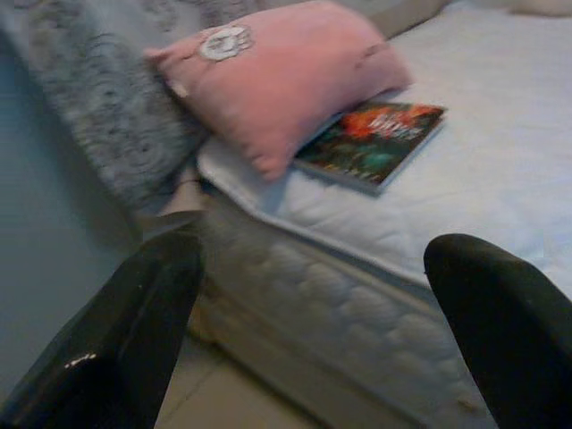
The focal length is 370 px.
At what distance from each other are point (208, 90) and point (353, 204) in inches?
9.84

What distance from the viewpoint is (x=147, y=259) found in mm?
76

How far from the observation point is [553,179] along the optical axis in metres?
0.426

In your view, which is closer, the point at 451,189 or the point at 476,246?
the point at 476,246

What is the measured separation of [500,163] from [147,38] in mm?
535

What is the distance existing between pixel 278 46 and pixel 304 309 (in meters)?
0.396

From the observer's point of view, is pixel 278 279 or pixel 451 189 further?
pixel 278 279

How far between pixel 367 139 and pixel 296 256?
19.7 centimetres

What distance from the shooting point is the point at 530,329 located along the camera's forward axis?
64 millimetres

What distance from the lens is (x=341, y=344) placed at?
55.5cm

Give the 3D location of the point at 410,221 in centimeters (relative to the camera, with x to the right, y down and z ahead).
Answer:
(14.2, 0.7, 42.9)

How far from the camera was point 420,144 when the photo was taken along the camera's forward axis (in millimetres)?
500

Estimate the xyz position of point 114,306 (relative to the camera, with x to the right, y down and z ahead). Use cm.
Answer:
(-3.1, 1.6, 6.4)

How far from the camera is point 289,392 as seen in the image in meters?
0.824

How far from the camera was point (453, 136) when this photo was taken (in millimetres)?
523

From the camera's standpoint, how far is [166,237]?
90mm

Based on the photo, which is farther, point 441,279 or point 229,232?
point 229,232

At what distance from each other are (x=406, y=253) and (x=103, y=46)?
49.7 cm

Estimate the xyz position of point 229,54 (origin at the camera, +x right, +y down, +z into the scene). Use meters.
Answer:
(-0.085, -0.222, 0.499)

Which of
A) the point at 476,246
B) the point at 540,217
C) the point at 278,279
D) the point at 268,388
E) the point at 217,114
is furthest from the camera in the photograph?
the point at 268,388

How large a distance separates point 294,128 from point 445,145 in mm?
213

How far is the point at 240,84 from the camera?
48.7 centimetres

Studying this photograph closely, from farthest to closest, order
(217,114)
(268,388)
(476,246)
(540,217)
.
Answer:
1. (268,388)
2. (217,114)
3. (540,217)
4. (476,246)
